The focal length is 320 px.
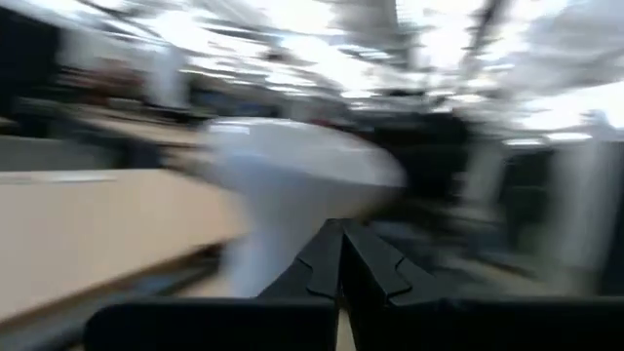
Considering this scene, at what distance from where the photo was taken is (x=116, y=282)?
0.580 meters

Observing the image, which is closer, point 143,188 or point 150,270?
point 150,270

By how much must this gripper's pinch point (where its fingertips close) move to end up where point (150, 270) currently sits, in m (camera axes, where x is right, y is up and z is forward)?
(-0.352, -0.174, 0.547)

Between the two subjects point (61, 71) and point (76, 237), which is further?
point (61, 71)

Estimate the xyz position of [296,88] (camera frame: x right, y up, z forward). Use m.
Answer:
(-0.233, 1.218, 4.277)

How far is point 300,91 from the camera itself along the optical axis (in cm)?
427.7

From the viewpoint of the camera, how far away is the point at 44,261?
1.891 feet

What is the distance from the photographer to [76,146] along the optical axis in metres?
2.926

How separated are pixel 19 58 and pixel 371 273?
4.156 m

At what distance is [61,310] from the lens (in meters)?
0.495

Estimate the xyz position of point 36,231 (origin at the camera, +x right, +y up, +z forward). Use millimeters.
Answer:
(-600, -115, 676)

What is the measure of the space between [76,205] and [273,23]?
12.830ft

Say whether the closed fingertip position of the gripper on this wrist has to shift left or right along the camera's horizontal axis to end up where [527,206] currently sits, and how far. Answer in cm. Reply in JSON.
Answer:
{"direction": "right", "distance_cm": 213.5}

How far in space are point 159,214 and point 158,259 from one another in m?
0.299

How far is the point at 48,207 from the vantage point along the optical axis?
2.662 ft

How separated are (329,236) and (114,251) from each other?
748 millimetres

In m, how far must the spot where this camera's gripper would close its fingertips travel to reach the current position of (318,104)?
4.315

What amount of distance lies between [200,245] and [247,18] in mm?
4087

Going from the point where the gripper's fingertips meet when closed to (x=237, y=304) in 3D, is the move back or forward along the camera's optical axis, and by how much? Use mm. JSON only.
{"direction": "back", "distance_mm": 75}

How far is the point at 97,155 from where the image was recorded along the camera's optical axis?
2937 millimetres

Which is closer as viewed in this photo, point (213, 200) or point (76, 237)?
point (76, 237)

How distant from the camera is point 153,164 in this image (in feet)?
7.731

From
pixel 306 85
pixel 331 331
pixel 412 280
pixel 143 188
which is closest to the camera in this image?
pixel 331 331

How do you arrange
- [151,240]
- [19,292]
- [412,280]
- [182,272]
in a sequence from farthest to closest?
[151,240], [182,272], [19,292], [412,280]

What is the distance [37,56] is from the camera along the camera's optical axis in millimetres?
3009

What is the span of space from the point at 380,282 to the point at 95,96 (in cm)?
402.9

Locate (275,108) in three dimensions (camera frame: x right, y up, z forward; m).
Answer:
(-0.523, 0.940, 4.277)
